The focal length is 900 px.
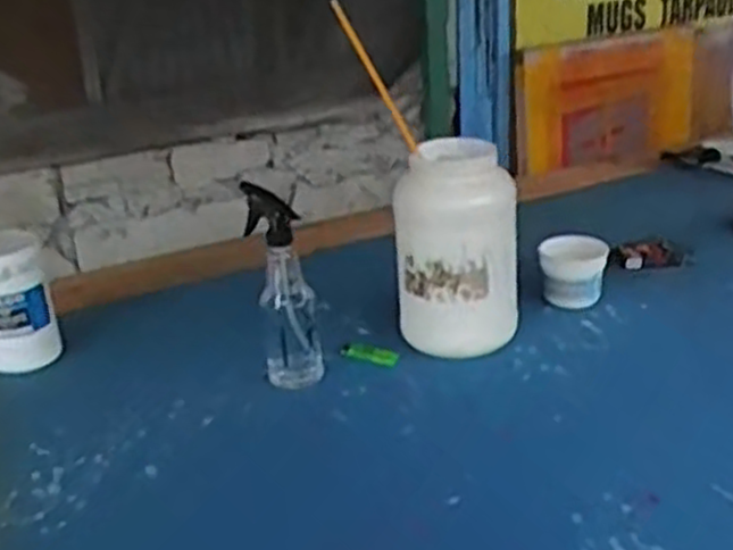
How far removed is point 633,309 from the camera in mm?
1231

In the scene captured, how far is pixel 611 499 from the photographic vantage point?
876 millimetres

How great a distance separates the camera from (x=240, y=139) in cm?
166.7

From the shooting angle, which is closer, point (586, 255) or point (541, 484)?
point (541, 484)

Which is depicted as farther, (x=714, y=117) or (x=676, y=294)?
(x=714, y=117)

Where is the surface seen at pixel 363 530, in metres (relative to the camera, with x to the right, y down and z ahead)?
(-0.003, 0.246, 0.872)

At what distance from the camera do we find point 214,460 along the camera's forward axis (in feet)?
3.257

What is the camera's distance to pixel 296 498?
36.41 inches

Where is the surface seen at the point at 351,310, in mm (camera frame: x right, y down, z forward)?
(-22, 53, 1338)

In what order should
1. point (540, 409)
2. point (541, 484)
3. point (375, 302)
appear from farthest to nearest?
point (375, 302) → point (540, 409) → point (541, 484)

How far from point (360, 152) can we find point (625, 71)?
1.837 feet

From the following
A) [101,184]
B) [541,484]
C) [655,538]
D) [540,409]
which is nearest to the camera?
[655,538]

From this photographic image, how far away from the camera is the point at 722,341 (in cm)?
113.1

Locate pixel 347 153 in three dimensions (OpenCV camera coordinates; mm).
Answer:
(-38, -237, 1771)

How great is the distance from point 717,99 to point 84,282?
4.438ft

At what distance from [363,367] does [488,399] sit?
0.574 feet

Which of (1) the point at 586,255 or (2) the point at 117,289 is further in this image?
(2) the point at 117,289

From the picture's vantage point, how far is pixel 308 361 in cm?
112.3

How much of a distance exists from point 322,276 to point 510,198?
1.320 ft

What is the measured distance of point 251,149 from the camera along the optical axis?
168.4 centimetres

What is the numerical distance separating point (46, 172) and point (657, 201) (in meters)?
1.041

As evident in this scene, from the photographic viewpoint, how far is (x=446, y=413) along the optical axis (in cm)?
103.2

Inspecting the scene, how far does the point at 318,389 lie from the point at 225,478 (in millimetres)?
175
